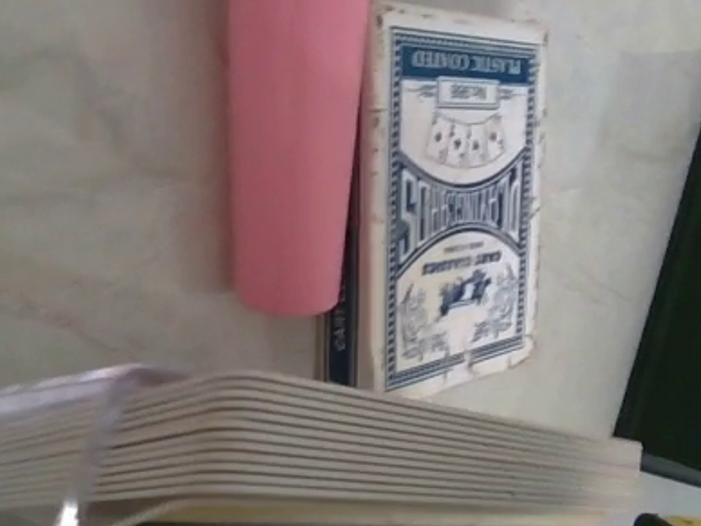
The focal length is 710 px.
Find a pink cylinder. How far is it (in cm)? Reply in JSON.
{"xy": [299, 67], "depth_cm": 13.0}
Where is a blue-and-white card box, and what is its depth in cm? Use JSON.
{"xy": [461, 203], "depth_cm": 17.2}
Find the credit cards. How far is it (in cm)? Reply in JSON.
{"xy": [299, 438], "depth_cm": 7.0}
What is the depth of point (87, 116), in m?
0.132
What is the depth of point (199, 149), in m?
0.147
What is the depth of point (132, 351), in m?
0.145
